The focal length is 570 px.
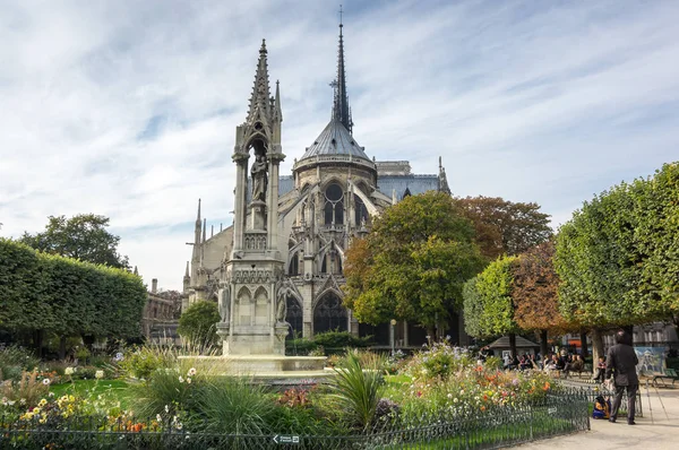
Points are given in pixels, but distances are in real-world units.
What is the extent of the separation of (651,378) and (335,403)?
61.2 ft

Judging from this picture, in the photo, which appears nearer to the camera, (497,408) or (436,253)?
(497,408)

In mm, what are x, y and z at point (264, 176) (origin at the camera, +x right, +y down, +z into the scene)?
(-1949, -1246, 14727)

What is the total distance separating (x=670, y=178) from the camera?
1650 cm

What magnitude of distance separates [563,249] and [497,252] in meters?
22.1

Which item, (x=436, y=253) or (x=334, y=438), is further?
(x=436, y=253)

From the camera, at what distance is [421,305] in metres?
34.5

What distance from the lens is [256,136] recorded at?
14578 mm

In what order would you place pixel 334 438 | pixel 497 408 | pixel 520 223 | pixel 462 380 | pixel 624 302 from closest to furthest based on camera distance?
1. pixel 334 438
2. pixel 497 408
3. pixel 462 380
4. pixel 624 302
5. pixel 520 223

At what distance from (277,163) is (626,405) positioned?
996 centimetres

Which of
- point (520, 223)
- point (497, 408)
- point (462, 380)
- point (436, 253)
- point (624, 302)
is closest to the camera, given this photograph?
point (497, 408)

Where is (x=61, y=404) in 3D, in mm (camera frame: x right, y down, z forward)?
(-3634, 2346, 7438)

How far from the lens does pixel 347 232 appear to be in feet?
191

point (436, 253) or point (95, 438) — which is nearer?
point (95, 438)

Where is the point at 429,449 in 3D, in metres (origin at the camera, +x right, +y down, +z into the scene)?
(1.16, 2.90, 7.35)

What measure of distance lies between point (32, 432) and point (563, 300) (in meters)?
19.6

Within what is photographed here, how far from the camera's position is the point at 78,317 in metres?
27.4

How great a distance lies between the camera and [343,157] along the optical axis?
224 feet

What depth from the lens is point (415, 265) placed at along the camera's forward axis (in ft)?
118

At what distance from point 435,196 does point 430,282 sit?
24.4 feet

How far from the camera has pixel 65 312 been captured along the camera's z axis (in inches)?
1039

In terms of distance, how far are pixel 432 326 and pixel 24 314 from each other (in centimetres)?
2336

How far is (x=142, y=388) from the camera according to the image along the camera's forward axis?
310 inches
